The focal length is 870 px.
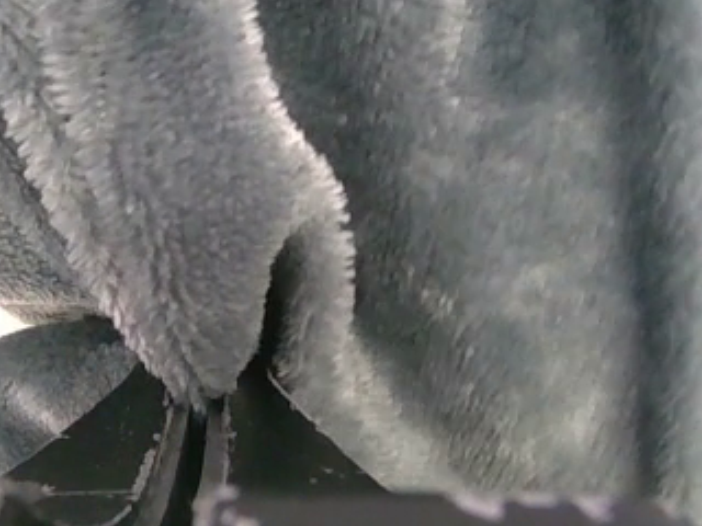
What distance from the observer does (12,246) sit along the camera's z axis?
0.10 meters

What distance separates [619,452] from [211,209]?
68 millimetres

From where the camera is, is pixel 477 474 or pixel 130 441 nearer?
pixel 130 441

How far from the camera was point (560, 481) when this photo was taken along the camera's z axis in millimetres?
126

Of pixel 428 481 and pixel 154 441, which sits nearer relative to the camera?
pixel 154 441

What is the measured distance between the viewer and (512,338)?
0.384 ft

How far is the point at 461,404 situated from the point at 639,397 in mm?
24

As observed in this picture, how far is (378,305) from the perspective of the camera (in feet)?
0.38

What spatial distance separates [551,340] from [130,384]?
0.06 metres

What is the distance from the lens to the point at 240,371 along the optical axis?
4.24 inches

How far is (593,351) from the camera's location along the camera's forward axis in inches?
4.68

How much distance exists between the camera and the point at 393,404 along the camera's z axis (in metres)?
0.12

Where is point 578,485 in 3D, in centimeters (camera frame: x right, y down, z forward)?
(3.2, 3.1, 12.7)

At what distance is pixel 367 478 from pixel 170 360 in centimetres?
3.3

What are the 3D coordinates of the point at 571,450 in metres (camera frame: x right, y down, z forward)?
(0.030, 0.026, 0.124)

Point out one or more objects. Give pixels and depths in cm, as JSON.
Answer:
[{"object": "pillowcase", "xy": [189, 264], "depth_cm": 9.7}]

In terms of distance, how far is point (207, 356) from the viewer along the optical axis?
10.2 centimetres
